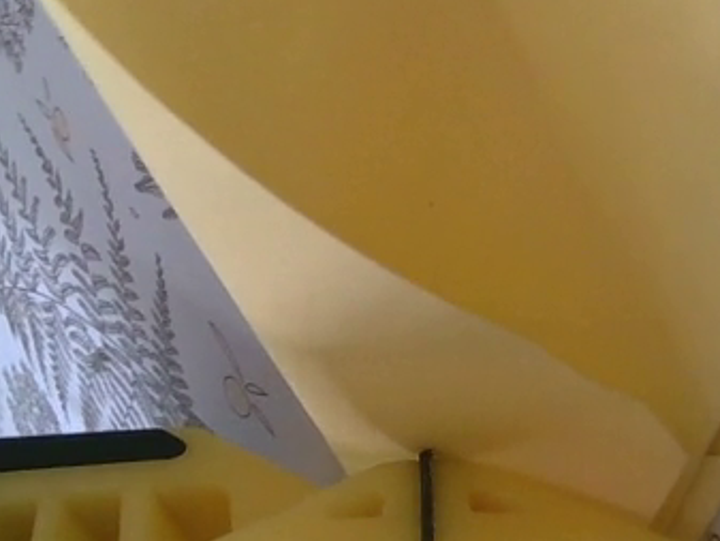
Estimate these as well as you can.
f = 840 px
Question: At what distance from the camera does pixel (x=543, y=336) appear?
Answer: 0.072 m from the camera.

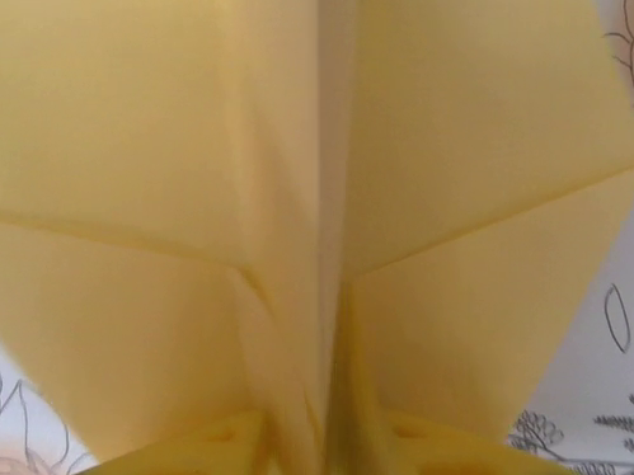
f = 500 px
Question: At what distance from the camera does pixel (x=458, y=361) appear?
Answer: 0.094 m from the camera.

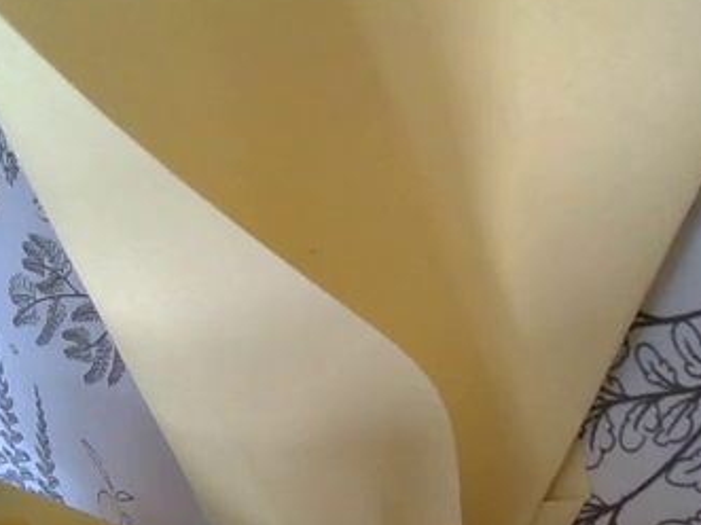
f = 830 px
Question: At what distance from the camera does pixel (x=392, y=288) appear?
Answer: 0.073 m from the camera.

